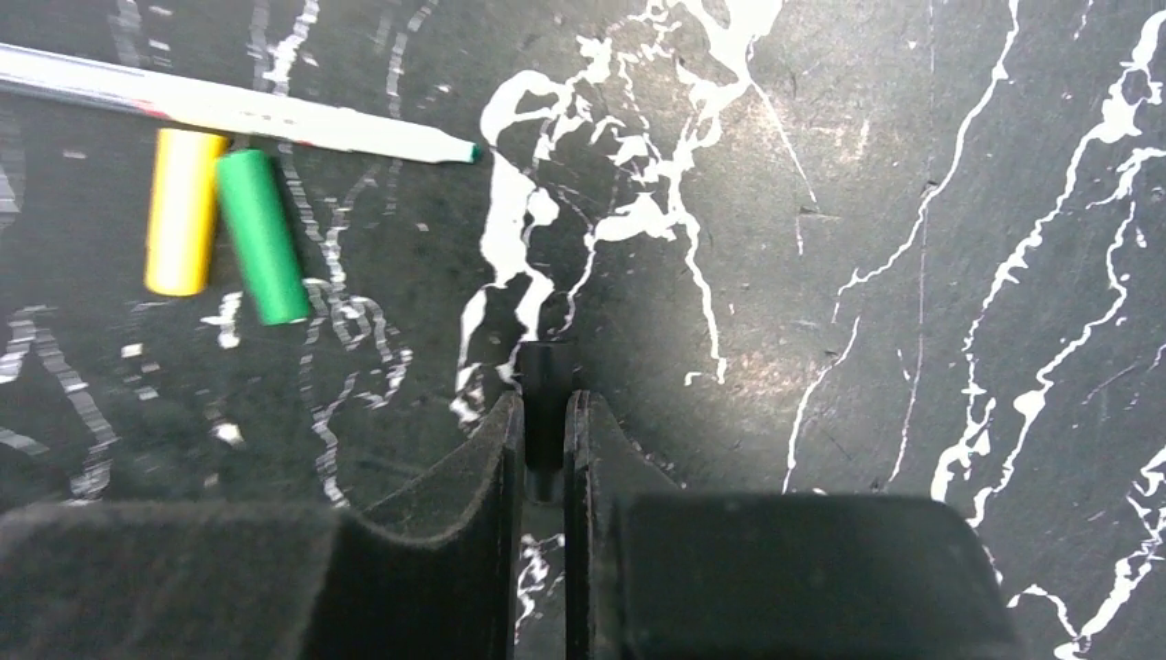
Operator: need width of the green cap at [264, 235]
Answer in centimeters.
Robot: 1.4 centimeters
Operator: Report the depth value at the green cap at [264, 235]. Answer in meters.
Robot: 0.144 meters
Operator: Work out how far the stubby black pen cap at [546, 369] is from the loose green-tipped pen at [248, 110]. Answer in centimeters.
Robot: 9.4 centimeters
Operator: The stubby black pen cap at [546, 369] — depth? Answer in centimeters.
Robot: 15.5 centimeters
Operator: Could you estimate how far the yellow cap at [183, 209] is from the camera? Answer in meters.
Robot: 0.143 meters
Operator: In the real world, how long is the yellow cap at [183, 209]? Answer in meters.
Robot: 0.042 meters
